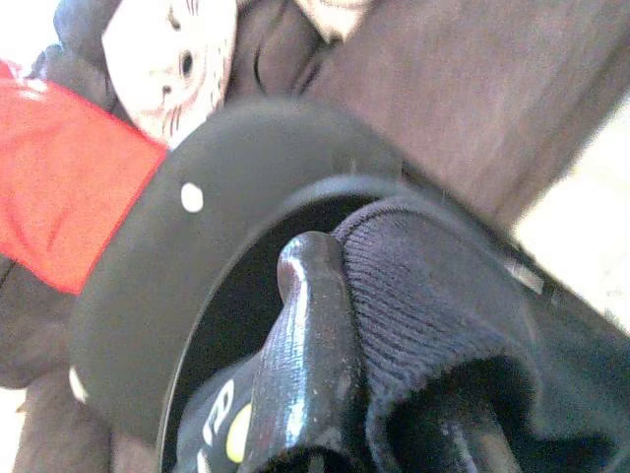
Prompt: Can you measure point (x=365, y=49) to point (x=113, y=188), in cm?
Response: 57 cm

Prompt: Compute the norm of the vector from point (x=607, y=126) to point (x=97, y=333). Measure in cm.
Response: 99 cm

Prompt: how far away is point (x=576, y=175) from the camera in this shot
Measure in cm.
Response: 84 cm

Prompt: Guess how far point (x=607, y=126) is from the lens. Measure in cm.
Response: 84 cm

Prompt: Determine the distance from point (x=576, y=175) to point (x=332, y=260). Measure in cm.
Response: 95 cm

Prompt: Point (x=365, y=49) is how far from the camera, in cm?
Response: 74 cm

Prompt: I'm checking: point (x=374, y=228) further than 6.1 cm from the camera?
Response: Yep

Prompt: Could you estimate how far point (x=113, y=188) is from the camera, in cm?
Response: 81 cm

